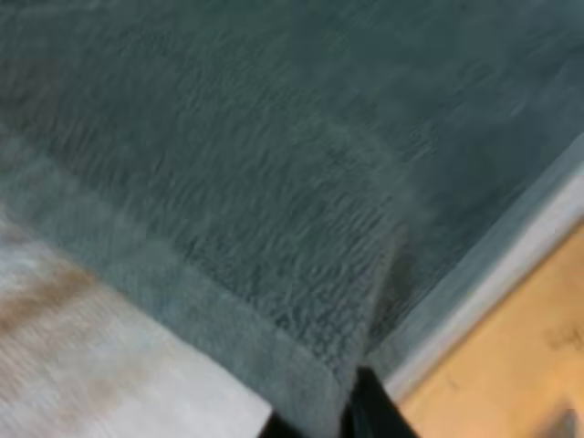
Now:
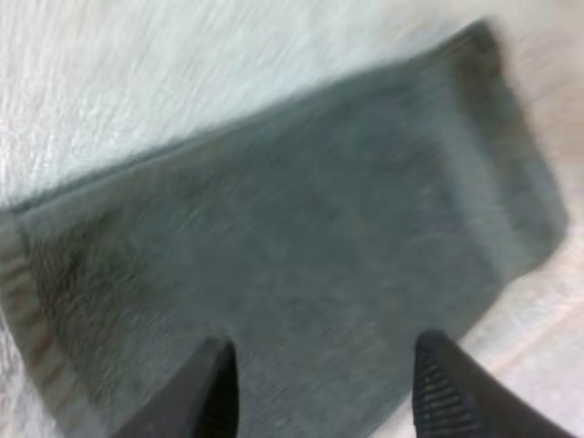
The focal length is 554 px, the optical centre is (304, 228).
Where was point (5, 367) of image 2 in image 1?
out of view
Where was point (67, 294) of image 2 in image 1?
out of view
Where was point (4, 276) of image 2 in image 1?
out of view
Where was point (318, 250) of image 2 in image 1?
out of view
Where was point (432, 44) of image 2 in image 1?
out of view
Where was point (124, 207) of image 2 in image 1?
out of view
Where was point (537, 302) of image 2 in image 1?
out of view
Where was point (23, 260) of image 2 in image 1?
out of view
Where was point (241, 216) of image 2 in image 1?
out of view
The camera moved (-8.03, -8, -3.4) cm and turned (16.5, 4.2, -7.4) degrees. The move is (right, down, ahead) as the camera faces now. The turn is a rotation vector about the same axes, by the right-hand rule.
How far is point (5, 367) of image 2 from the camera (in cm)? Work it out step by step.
Match in image 1: out of view, so can't triangulate
Depth ≈ 17.7 cm
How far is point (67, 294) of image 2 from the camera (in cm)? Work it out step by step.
Match in image 1: out of view, so can't triangulate
Depth ≈ 18.7 cm
